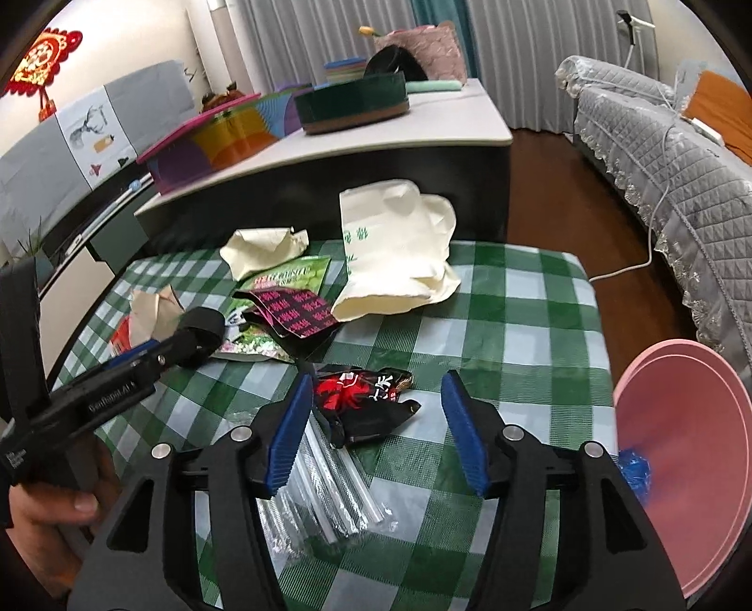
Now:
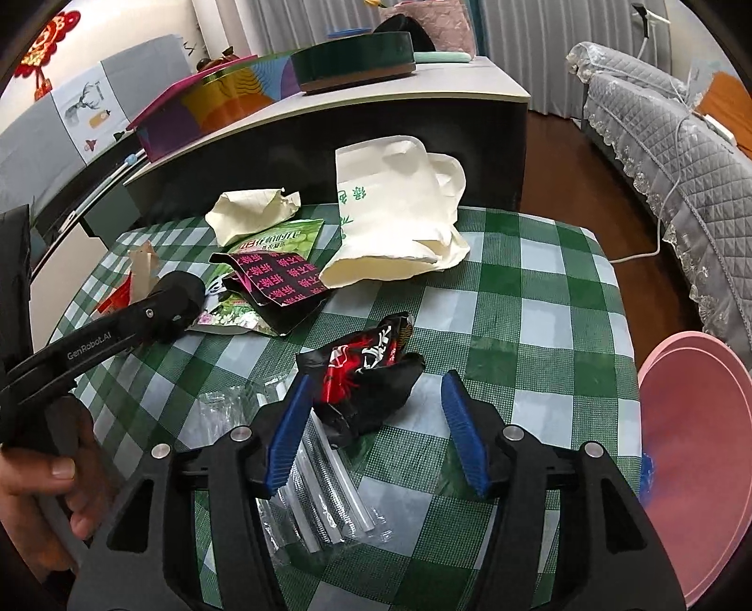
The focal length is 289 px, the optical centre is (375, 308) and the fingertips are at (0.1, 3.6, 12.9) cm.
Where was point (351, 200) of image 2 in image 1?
[355, 241]
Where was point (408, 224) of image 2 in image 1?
[406, 261]
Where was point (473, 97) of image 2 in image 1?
[460, 144]
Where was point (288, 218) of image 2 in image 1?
[298, 255]
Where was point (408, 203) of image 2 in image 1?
[405, 241]
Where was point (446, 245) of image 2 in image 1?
[439, 279]
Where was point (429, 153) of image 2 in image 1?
[424, 195]
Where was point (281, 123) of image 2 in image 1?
[289, 166]
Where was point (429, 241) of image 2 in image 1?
[424, 278]
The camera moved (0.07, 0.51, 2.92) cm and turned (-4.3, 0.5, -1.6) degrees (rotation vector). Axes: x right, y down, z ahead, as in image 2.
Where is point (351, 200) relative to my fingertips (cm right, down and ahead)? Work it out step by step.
Match in image 1: (355, 241)
Lens distortion: too large to triangulate
Depth ≈ 21.0 cm
Right of the camera ≈ -1.9 cm
Down from the camera ≈ -8.2 cm
From the fingertips = (right, down, depth) - fingertips = (-1.9, -8.2, 21.0) - (0.1, 3.6, 12.9) = (-2.0, -11.8, 8.1) cm
Between the fingers? no
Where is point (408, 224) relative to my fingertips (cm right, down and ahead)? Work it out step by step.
Match in image 1: (406, 261)
Lens distortion: too large to triangulate
Depth ≈ 19.2 cm
Right of the camera ≈ 2.3 cm
Down from the camera ≈ -5.8 cm
From the fingertips = (right, down, depth) - fingertips = (2.3, -5.8, 19.2) - (0.1, 3.6, 12.9) = (2.2, -9.4, 6.3) cm
Between the fingers? no
